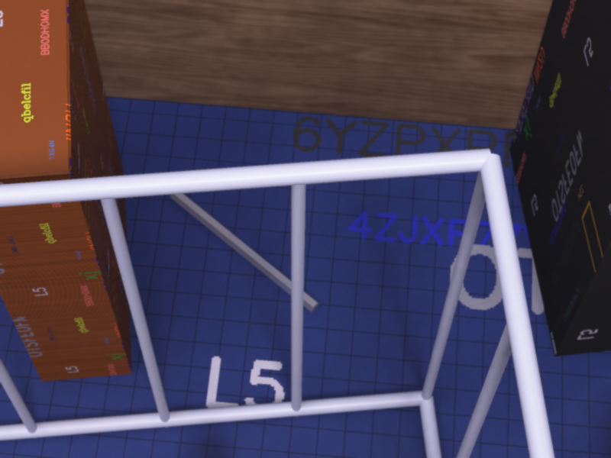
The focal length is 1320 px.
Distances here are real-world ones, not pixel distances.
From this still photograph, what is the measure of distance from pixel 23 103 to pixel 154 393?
0.14 m

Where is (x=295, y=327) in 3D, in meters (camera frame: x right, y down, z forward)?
(-0.003, 0.034, 0.451)

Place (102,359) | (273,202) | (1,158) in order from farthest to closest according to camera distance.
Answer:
1. (273,202)
2. (102,359)
3. (1,158)

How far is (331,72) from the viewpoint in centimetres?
135.3

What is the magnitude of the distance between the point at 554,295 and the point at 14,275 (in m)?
0.22

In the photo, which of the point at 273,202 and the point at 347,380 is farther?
the point at 273,202

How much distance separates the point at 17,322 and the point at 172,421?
0.261 feet

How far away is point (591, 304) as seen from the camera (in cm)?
49.9

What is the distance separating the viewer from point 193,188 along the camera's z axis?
1.168ft

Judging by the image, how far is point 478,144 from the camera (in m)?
0.59

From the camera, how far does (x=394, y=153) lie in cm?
59.0

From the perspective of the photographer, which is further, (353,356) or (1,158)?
(353,356)

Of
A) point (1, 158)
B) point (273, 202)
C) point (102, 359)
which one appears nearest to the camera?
point (1, 158)

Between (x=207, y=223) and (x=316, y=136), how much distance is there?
6.6 centimetres

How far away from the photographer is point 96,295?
1.540 feet

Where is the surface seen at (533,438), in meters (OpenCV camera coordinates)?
(0.056, 0.051, 0.324)

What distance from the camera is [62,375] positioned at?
53.5 cm

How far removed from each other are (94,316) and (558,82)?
0.19 metres

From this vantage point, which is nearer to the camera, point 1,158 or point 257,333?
point 1,158

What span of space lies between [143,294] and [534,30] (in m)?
0.91

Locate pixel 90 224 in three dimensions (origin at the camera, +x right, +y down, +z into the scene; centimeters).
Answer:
(-7.0, -0.1, 43.2)

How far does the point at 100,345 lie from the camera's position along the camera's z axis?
1.676ft

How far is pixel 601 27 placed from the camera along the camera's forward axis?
1.431 feet
